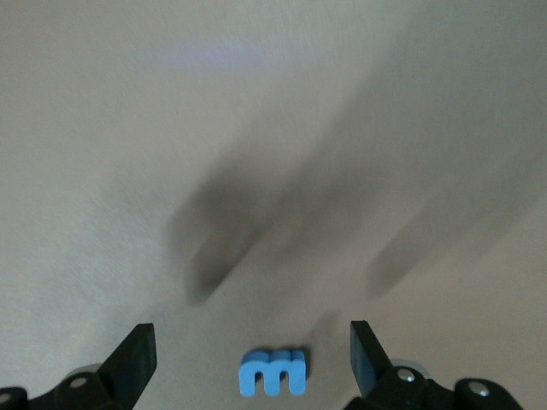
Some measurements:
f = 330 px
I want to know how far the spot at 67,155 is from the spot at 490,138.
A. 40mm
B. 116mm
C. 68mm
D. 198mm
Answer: D.
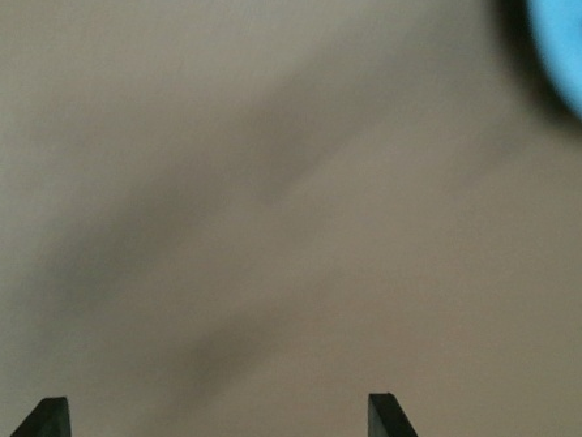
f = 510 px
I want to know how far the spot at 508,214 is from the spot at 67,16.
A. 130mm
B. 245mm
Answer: B.
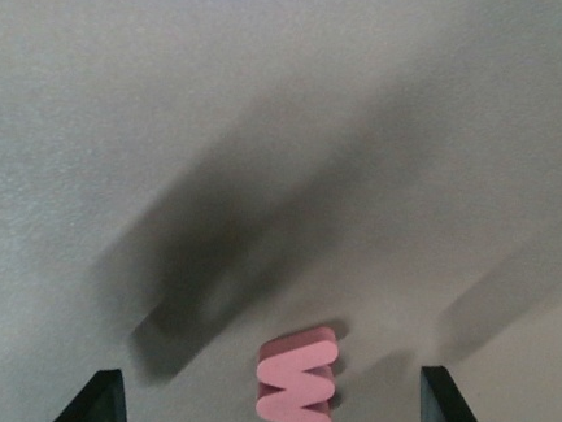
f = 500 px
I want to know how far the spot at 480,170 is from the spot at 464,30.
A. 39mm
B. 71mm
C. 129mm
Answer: A.
